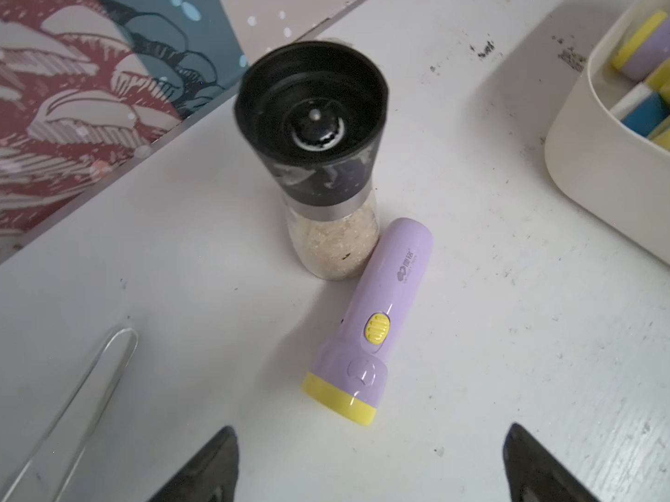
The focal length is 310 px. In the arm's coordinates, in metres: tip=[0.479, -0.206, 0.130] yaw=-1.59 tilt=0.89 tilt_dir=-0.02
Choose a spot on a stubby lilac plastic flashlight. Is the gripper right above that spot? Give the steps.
Stubby lilac plastic flashlight: at (345, 381)
Where the gripper would land: (369, 426)
Offset right in the picture ≈ -0.012 m
Offset up in the picture ≈ 0.021 m
Picture right, in the arm's axes = (cos(yaw), sin(yaw)) = (cos(-1.59), sin(-1.59)) = (-0.019, -1.000)
Picture up, in the arm's axes = (-sin(yaw), cos(yaw)) = (1.000, -0.019)
Move = offset right × picture right + offset up × picture up = -0.012 × (-0.019, -1.000) + 0.021 × (1.000, -0.019) = (0.021, 0.012) m
New position = tip + move = (0.479, -0.206) + (0.021, 0.012) = (0.500, -0.194) m
Distance to move = √(0.021² + 0.012²) = 0.024 m
Lined up (within 0.02 m)? 0.024 ≥ 0.02, so no
